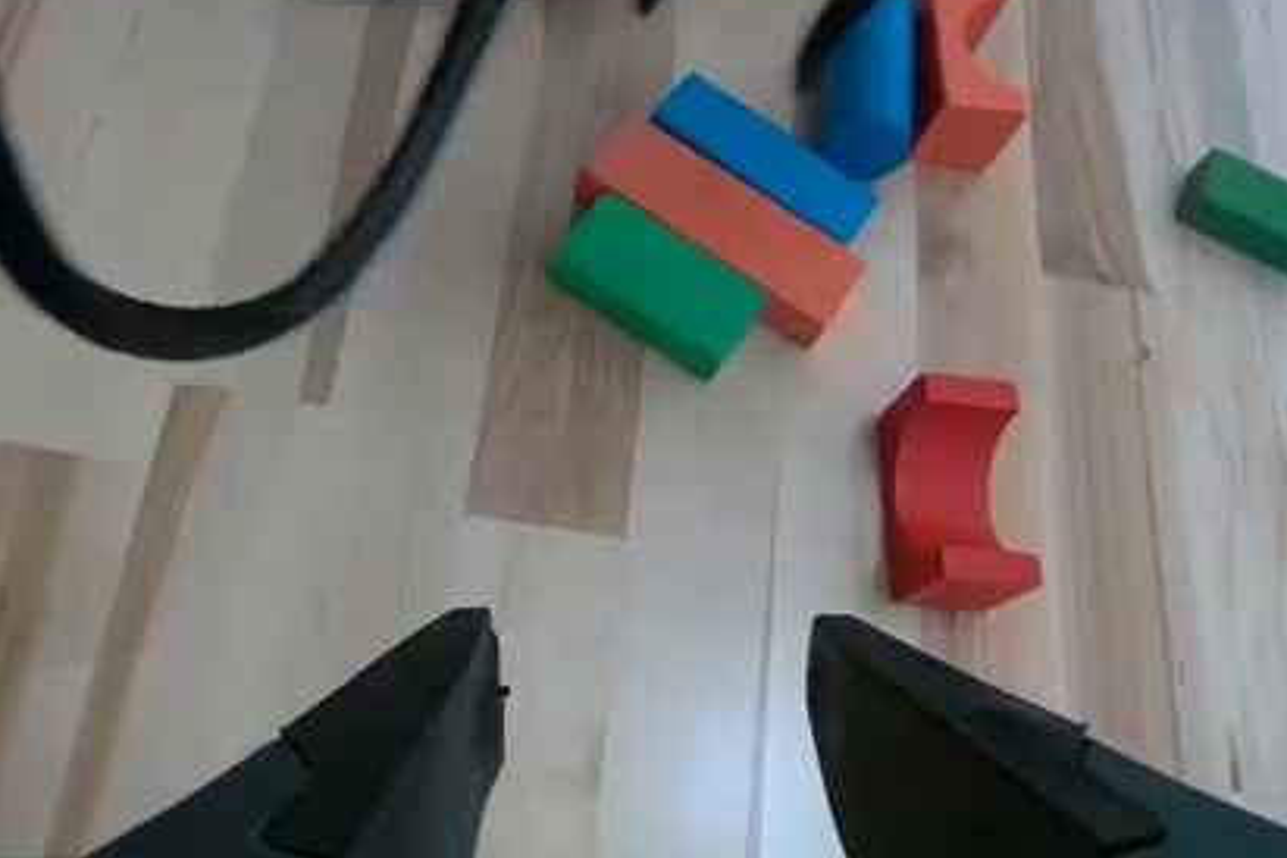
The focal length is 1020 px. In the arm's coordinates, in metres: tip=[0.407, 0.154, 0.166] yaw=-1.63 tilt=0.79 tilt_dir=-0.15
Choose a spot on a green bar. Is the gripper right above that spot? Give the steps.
Green bar: at (681, 302)
Spot straight below the gripper: (544, 812)
Error right in the image ~ 0.038 m
Error up in the image ~ 0.143 m
Image right, in the arm's axes = (cos(yaw), sin(yaw)) = (cos(-1.63), sin(-1.63)) = (-0.059, -0.998)
Image up, in the arm's axes = (-sin(yaw), cos(yaw)) = (0.998, -0.059)
Move = error right * image right + error up * image up = 0.038 * (-0.059, -0.998) + 0.143 * (0.998, -0.059) = (0.140, -0.046) m
Target = tip + move = (0.407, 0.154) + (0.140, -0.046) = (0.547, 0.108) m
Distance to move = sqrt(0.140**2 + (-0.046)**2) = 0.147 m
Lined up (within 0.02 m)? 0.147 >= 0.02, so no
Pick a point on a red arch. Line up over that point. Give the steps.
Red arch: at (953, 568)
Spot straight below the gripper: (544, 812)
Error right in the image ~ 0.104 m
Error up in the image ~ 0.059 m
Image right, in the arm's axes = (cos(yaw), sin(yaw)) = (cos(-1.63), sin(-1.63)) = (-0.059, -0.998)
Image up, in the arm's axes = (-sin(yaw), cos(yaw)) = (0.998, -0.059)
Move = error right * image right + error up * image up = 0.104 * (-0.059, -0.998) + 0.059 * (0.998, -0.059) = (0.053, -0.107) m
Target = tip + move = (0.407, 0.154) + (0.053, -0.107) = (0.460, 0.047) m
Distance to move = sqrt(0.053**2 + (-0.107)**2) = 0.119 m
Lined up before moving (within 0.02 m)? 0.119 >= 0.02, so no
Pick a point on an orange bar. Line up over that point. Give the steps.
Orange bar: at (646, 170)
Spot straight below the gripper: (544, 812)
Error right in the image ~ 0.028 m
Error up in the image ~ 0.189 m
Image right, in the arm's axes = (cos(yaw), sin(yaw)) = (cos(-1.63), sin(-1.63)) = (-0.059, -0.998)
Image up, in the arm's axes = (-sin(yaw), cos(yaw)) = (0.998, -0.059)
Move = error right * image right + error up * image up = 0.028 * (-0.059, -0.998) + 0.189 * (0.998, -0.059) = (0.187, -0.039) m
Target = tip + move = (0.407, 0.154) + (0.187, -0.039) = (0.594, 0.115) m
Distance to move = sqrt(0.187**2 + (-0.039)**2) = 0.191 m
Lined up before moving (within 0.02 m)? 0.191 >= 0.02, so no
